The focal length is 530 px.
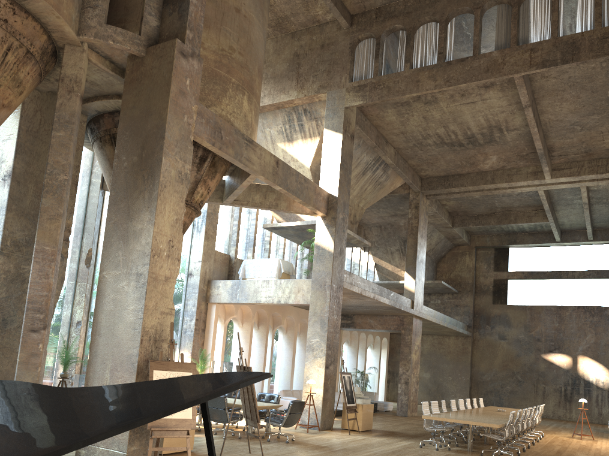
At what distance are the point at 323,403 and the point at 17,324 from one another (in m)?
7.30

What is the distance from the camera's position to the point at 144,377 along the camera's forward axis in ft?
24.3

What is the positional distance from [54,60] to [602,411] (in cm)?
2601

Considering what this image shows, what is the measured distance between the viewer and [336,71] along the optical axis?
15636 mm

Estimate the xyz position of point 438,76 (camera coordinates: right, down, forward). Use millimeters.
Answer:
(3378, -3771, 13946)

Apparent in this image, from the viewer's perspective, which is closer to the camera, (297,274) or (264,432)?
(264,432)

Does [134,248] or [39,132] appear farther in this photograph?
[39,132]

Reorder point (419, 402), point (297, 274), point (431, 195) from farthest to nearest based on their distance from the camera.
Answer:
point (297, 274) > point (419, 402) > point (431, 195)

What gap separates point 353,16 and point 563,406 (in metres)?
20.5

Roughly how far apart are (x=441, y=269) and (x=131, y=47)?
23631 millimetres

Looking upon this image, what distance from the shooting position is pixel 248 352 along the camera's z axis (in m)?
17.6

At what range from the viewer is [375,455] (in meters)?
9.85

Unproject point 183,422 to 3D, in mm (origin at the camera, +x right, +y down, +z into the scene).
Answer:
(-1687, 2709, 7075)

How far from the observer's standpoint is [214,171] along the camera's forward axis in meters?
11.9

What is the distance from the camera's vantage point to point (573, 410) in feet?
80.4

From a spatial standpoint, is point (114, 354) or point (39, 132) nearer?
point (114, 354)

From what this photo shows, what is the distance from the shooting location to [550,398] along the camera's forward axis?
2514 cm

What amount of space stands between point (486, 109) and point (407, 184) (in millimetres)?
5267

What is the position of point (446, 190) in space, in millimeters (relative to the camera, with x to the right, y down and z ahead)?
(5534, -1440, 20904)

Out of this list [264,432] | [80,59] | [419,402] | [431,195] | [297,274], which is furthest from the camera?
[297,274]

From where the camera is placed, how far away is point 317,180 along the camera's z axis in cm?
1748

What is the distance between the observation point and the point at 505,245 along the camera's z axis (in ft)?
91.9

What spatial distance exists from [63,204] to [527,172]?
53.5ft
